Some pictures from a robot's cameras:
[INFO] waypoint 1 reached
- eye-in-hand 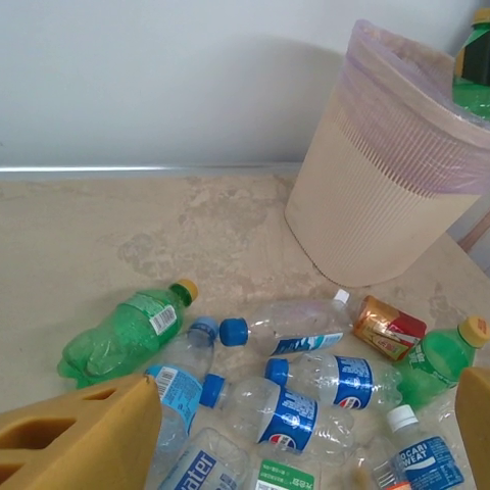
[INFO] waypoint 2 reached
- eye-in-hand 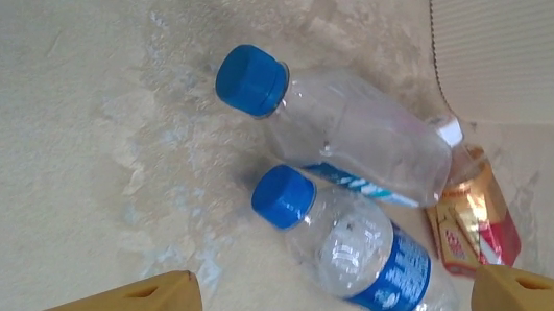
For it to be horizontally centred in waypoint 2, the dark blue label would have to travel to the left.
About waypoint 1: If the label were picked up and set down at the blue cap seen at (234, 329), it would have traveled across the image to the left.
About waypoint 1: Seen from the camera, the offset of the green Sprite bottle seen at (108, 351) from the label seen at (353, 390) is 22.5 centimeters left, 6.5 centimeters up and 8.6 centimeters back.
